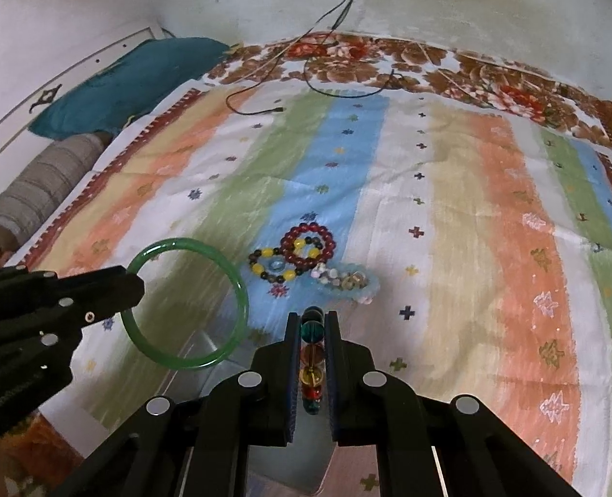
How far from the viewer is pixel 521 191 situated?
39.7 centimetres

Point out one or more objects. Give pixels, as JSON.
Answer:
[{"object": "shiny box", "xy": [289, 463]}, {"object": "multicoloured bead bracelet", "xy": [312, 357]}]

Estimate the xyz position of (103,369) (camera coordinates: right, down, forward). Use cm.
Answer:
(-23.6, 13.8, 26.4)

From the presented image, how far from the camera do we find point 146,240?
15.48 inches

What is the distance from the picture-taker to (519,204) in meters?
0.376

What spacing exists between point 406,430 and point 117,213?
0.535 m

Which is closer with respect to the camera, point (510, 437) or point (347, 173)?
point (510, 437)

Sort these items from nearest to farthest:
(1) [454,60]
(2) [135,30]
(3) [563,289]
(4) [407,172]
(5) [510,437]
(5) [510,437] < (3) [563,289] < (4) [407,172] < (1) [454,60] < (2) [135,30]

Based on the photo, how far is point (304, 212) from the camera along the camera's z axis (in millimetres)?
402

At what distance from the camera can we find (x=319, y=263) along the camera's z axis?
0.346m

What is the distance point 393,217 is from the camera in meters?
0.377

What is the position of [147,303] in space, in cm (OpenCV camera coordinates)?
(-19.3, 6.6, 31.9)

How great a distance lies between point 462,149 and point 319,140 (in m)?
0.265

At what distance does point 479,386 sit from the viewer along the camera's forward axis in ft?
0.750

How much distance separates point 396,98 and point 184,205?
52.8 centimetres

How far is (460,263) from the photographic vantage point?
322mm

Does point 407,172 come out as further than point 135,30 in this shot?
No

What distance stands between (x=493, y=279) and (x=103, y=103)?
96.0 centimetres
